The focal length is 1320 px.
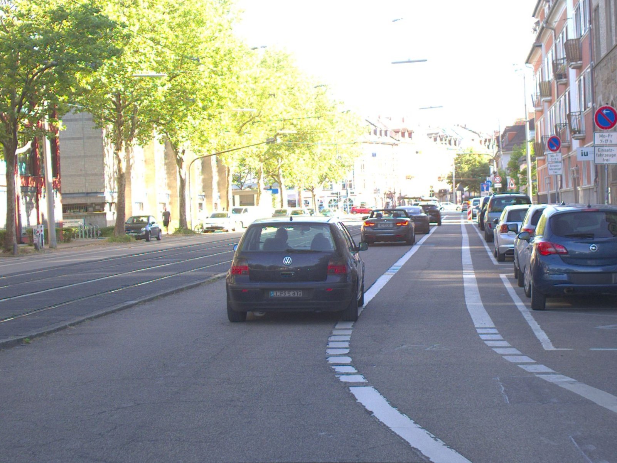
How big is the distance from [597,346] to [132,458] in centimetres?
723

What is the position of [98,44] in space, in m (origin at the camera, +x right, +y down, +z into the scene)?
(-7.95, -7.03, 49.95)

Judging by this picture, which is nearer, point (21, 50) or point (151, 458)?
point (151, 458)

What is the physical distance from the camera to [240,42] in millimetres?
75384

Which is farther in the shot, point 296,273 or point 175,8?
point 175,8

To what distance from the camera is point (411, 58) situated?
60.5 m

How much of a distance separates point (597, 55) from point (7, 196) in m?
30.0

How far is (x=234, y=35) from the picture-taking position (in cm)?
7235

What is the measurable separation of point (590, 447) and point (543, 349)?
17.8ft

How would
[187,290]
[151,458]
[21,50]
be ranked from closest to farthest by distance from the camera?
[151,458] → [187,290] → [21,50]

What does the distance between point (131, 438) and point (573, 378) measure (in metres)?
4.36

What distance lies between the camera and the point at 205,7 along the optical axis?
2697 inches

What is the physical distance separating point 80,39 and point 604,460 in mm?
45123

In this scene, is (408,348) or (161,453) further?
(408,348)

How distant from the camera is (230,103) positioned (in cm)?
7474

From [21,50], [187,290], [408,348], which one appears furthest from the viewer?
[21,50]

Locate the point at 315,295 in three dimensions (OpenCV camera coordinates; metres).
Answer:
(0.08, 0.77, 15.93)

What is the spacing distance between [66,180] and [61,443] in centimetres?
6907

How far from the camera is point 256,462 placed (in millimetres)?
7799

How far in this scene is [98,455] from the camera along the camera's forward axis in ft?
26.4

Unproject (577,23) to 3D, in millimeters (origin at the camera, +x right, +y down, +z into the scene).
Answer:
(13078, -10016, 63982)

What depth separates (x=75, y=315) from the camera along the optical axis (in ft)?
57.7

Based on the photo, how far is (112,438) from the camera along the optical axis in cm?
883
